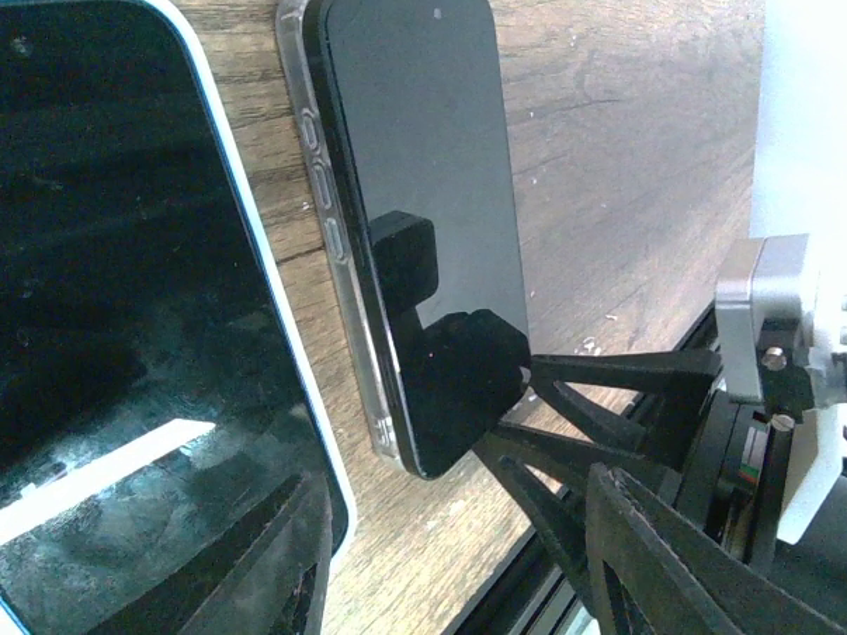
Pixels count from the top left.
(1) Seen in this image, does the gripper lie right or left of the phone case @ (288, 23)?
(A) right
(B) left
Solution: (A)
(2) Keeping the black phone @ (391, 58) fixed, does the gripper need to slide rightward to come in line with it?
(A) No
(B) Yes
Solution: (A)
